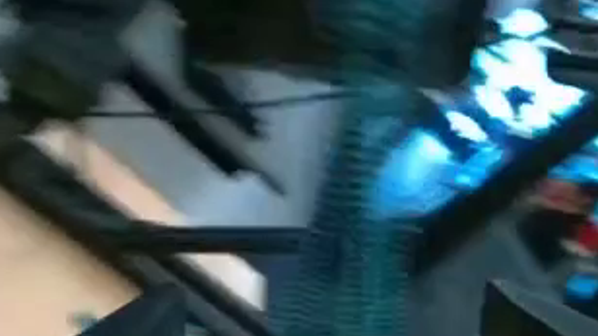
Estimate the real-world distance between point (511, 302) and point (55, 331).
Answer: Approximately 0.477 m.
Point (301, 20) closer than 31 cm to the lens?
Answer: Yes.
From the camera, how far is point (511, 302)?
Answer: Approximately 0.097 m.
